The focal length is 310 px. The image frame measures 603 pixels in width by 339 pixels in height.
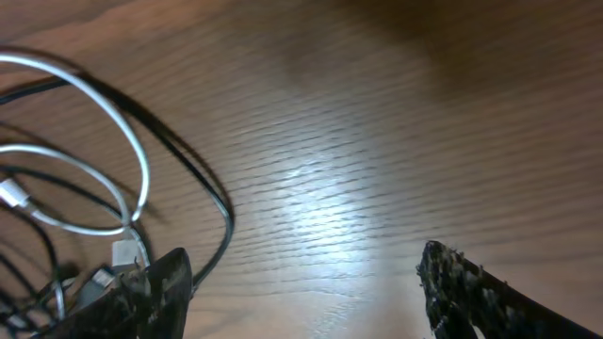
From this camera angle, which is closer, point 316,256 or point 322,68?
point 322,68

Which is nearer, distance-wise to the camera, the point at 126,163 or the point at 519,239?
the point at 519,239

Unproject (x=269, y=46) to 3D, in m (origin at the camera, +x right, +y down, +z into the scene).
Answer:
(-0.014, -0.058, 0.145)

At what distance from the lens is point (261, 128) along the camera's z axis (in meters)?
0.162

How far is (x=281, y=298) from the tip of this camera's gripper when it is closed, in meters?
0.126

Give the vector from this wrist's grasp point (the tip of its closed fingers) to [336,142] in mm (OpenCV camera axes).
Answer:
(20, -48, 63)

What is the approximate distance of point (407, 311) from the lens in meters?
0.194

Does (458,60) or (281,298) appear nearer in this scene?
(458,60)

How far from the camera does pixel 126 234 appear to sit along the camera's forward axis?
21.0 cm

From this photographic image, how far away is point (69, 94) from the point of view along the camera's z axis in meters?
0.174

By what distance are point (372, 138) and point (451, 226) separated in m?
0.066

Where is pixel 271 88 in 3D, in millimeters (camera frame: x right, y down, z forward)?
(-13, -40, 152)

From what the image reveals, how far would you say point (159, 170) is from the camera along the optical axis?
7.24 inches

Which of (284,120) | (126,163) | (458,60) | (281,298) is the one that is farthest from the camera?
(281,298)

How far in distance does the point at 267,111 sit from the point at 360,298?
13.2cm

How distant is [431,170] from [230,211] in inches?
4.59

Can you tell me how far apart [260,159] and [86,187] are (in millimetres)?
124

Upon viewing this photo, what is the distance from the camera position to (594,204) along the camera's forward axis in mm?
148

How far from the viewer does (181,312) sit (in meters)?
0.090

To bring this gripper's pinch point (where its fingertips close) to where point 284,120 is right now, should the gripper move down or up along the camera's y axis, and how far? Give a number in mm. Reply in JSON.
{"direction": "up", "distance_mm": 60}

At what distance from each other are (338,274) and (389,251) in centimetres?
3.6

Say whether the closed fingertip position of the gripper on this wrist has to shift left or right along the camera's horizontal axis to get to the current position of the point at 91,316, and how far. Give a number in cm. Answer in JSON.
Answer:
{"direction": "left", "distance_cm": 4.3}

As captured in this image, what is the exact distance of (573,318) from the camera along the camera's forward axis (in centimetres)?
17.6

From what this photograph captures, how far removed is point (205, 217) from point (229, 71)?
0.300 feet

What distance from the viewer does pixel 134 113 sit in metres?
0.171

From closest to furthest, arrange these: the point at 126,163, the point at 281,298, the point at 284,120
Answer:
the point at 284,120, the point at 126,163, the point at 281,298

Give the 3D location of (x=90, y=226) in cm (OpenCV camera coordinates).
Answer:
(-14.6, 4.1, 21.3)
